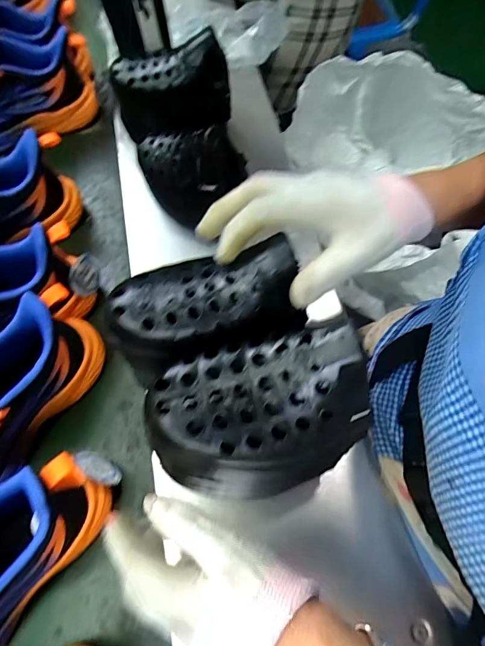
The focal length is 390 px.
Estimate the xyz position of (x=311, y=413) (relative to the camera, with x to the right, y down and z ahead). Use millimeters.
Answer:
(42, 55, 238)

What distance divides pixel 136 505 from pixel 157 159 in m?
0.39

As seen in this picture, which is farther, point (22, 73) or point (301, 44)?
point (301, 44)

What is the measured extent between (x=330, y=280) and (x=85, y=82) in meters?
0.60

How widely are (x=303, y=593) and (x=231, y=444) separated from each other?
0.289 feet

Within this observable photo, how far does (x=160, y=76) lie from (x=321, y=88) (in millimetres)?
497

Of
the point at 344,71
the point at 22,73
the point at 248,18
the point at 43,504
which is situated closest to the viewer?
the point at 43,504

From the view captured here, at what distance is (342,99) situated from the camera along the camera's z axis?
0.87 meters

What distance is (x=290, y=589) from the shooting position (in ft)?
0.70

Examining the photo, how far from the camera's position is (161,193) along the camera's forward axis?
1.622 feet

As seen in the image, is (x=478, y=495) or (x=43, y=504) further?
(x=43, y=504)

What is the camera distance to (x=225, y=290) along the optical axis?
10.48 inches

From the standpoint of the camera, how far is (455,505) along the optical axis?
10.53 inches

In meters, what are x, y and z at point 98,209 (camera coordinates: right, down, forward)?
(-0.212, -0.167, 0.570)

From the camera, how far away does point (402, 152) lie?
0.92 meters

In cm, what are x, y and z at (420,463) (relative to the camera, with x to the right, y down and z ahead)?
(15.5, 12.3, 33.8)

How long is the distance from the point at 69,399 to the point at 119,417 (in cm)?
5.7

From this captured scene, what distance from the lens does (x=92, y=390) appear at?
0.46 metres

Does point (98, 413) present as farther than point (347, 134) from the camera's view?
No

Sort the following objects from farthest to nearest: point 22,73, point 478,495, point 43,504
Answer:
1. point 22,73
2. point 43,504
3. point 478,495

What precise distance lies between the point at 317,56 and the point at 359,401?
37.45 inches

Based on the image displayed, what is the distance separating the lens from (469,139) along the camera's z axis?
32.70 inches

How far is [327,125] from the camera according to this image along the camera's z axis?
87.5 centimetres
